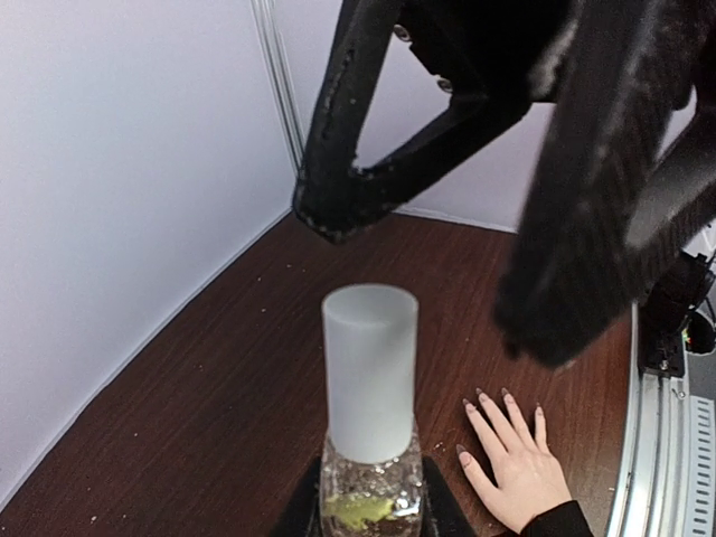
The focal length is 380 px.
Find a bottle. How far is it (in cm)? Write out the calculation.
Position in the image: (371, 464)
Opposite edges: (328, 410), (413, 410)
Size in pixels = 413 - 328 = 85 px
True size ≈ 1.6 cm
Depth = focal length × true size / size in pixels = 380 × 1.6 / 85 = 7.2 cm
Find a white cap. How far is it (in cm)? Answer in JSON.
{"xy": [369, 319], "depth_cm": 5.7}
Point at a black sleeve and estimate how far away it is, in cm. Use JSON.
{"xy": [565, 520], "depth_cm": 25.4}
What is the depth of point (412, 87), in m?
0.622
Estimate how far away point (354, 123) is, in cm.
7.5
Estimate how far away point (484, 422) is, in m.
0.367
